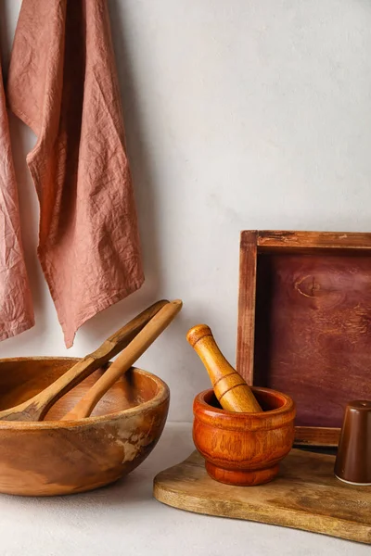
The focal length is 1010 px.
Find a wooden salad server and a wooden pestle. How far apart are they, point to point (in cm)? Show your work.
Wooden salad server: at (125, 360), depth ≈ 117.1 cm
Wooden pestle: at (222, 373), depth ≈ 113.3 cm
Gap in the image plane ≈ 11.1 cm
Depth gap = 117.1 - 113.3 = 3.8 cm
Straight-line distance = sqrt(gap in the image plane^2 + depth gap^2) = sqrt(11.1^2 + 3.8^2) = 11.7 cm
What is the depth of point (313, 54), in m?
1.257
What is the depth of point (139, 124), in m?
1.301
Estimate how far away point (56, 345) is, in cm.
135.7
